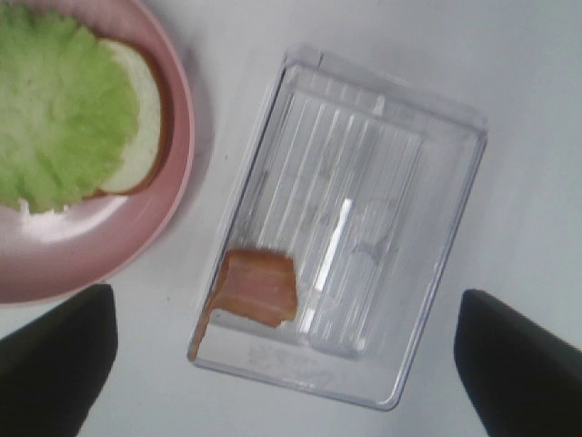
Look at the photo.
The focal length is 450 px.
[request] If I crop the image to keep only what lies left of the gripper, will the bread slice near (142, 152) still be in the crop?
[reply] yes
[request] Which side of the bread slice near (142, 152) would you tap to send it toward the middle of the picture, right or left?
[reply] left
